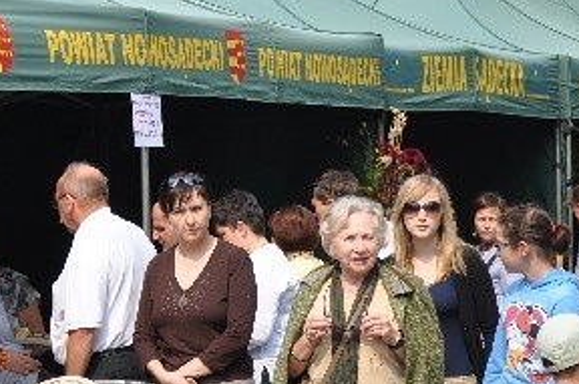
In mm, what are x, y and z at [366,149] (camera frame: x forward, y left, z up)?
(12721, -482, 263)

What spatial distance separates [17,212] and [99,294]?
12.2ft

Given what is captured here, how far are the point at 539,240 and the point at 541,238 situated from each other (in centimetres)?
1

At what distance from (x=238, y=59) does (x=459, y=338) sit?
8.35 ft

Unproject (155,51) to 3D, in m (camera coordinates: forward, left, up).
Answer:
(9.74, 0.64, 0.68)

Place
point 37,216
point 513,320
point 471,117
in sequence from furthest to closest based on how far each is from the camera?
point 471,117 > point 37,216 > point 513,320

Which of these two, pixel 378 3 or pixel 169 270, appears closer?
pixel 169 270

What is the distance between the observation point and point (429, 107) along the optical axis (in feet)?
43.0

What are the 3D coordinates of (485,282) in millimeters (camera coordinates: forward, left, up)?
(8750, -837, -387)

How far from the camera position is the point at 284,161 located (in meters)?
13.7

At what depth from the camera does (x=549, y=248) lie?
8.09m

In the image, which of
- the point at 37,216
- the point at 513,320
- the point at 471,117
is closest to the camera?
the point at 513,320

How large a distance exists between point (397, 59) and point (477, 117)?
3486 mm

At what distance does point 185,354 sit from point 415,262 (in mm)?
1150

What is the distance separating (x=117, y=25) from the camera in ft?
31.1

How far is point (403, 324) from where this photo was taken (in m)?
7.37

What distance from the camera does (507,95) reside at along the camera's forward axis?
14.3 meters

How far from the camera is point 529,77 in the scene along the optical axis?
14646 mm

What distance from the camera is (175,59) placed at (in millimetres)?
9937

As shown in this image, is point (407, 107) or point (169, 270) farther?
point (407, 107)

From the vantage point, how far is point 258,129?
1351 cm

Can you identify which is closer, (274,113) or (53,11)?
(53,11)

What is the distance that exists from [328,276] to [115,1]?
9.52 ft
